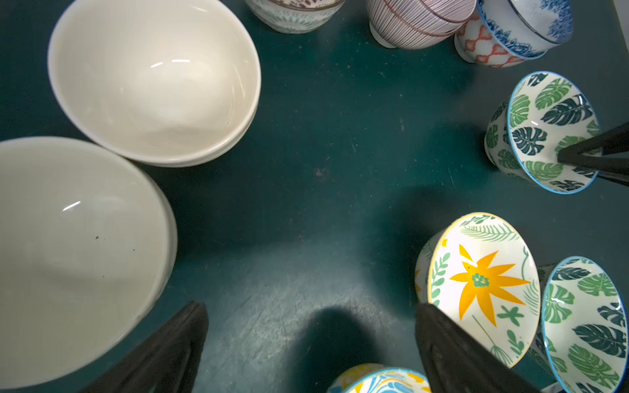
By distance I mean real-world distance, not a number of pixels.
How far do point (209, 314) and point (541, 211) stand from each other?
0.401 m

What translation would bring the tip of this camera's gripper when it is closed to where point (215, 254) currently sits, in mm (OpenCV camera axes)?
(-81, -1, 90)

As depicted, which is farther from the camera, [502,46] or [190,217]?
[502,46]

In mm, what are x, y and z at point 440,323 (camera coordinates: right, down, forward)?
(47, 45, 80)

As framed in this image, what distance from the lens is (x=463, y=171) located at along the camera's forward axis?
0.261 metres

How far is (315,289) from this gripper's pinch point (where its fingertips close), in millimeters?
112

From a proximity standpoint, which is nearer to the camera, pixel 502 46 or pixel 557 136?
pixel 502 46

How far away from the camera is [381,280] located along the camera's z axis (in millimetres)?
220

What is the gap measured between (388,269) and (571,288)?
0.722 ft

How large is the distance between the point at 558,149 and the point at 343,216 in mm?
274

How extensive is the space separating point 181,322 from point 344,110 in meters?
0.212

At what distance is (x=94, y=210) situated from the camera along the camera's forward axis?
0.161 meters

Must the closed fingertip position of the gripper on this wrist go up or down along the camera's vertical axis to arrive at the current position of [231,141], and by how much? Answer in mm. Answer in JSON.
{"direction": "up", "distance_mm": 81}

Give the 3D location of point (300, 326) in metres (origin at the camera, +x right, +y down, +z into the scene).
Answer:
(-0.010, 0.112, 0.196)

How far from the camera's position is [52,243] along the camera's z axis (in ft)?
0.501

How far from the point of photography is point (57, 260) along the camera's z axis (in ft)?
0.500

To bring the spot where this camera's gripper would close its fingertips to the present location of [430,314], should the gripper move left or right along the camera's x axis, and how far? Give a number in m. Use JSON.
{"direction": "right", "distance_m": 0.047}

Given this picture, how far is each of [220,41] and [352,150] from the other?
0.144 meters

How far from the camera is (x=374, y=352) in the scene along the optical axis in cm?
20.9

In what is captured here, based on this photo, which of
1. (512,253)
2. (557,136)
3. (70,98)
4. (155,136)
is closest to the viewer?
(70,98)

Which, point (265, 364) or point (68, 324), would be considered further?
point (265, 364)

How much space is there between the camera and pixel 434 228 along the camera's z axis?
0.241 m

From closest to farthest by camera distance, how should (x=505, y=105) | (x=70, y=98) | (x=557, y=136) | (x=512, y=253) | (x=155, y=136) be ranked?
(x=70, y=98), (x=155, y=136), (x=512, y=253), (x=505, y=105), (x=557, y=136)

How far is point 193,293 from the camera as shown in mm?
178

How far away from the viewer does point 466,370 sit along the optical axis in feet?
0.217

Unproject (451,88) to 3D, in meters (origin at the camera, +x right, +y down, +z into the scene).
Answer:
(0.172, -0.119, 0.271)

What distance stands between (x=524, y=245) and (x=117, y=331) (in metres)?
0.314
